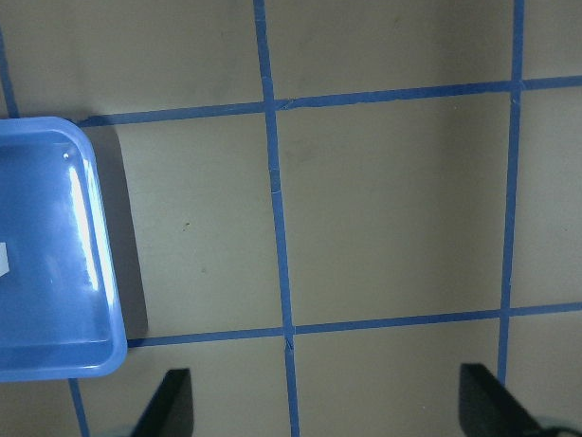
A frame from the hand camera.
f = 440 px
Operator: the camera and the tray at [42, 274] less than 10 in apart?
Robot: no
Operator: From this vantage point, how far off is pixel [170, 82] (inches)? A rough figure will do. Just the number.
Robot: 16
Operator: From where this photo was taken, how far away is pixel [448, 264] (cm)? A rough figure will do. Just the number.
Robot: 47
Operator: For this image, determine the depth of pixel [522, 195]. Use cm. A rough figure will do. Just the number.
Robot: 45
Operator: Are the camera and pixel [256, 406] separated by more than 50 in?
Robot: no
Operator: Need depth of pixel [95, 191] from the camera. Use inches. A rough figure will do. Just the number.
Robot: 16
